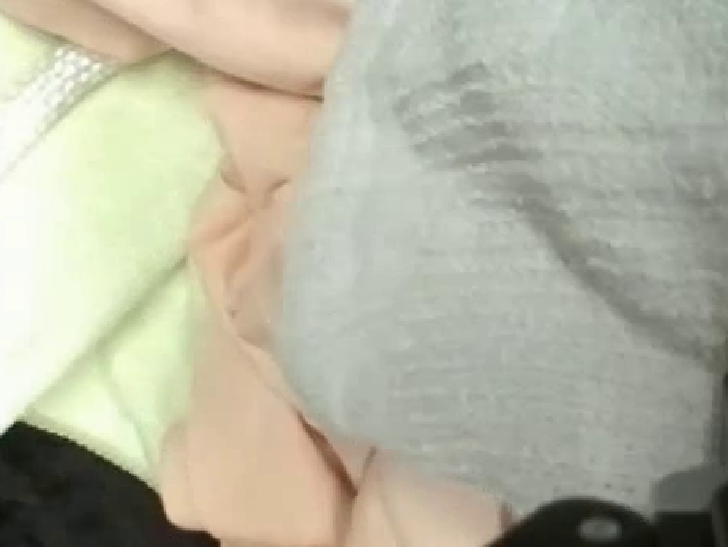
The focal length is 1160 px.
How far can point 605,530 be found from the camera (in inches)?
4.55

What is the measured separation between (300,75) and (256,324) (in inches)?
2.51

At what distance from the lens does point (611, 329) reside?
0.157 metres

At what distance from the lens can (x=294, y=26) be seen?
300 mm

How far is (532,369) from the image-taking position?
163mm

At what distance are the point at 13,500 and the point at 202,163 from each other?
120mm

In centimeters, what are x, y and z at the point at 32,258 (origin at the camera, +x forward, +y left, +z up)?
(35.3, 9.0, 0.4)

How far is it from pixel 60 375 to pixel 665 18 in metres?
0.246

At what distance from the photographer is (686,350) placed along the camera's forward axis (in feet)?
0.496

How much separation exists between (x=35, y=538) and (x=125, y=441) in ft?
0.138

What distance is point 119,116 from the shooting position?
35.2cm

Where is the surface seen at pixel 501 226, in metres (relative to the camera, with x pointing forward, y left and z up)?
(0.164, -0.019, 0.007)

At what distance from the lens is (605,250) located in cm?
15.3

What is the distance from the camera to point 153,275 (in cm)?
34.8

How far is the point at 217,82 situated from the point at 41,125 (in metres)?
0.061

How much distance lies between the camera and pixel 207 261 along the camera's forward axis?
0.318 meters

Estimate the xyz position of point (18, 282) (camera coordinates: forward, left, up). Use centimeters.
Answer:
(35.3, 9.4, -0.3)

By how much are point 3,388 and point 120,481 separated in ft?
0.163

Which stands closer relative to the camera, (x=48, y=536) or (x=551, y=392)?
(x=551, y=392)
